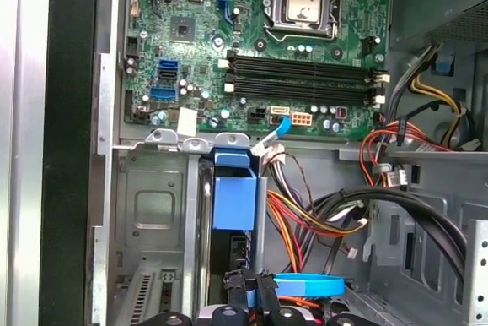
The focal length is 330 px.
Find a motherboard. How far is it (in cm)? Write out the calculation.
Position in the image: (246, 41)
Endpoints: (125, 41), (385, 47)
Size in the image = sqrt((385 - 125)**2 + (47 - 41)**2) = 260 px
Physical size ~ 25.1 cm
Distance = focal length * physical size / size in the image = 330 * 25.1 / 260 = 31.9 cm
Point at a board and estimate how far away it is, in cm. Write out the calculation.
Position in the image: (156, 18)
Endpoints: (126, 34), (385, 49)
Size in the image = sqrt((385 - 126)**2 + (49 - 34)**2) = 259 px
Physical size ~ 25.1 cm
Distance = focal length * physical size / size in the image = 330 * 25.1 / 259 = 32.0 cm
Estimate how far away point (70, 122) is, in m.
0.141
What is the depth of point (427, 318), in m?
0.259
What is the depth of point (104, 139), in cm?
14.9
